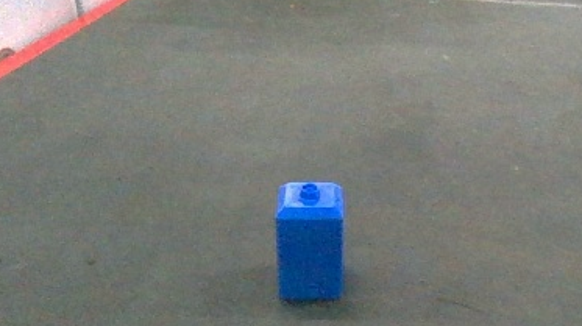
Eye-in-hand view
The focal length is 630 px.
**Question:** What's your best estimate of how long the blue container at <311, 206> is?
**Answer:** About 3.2 inches.

**Question:** Quick one: is the blue container at <311, 206> under 0.8 inches wide? Reply YES or NO.
**Answer:** NO.

**Question:** The blue container at <311, 206> is how far from the camera?
**Answer:** Roughly 16.4 inches from the viewpoint.

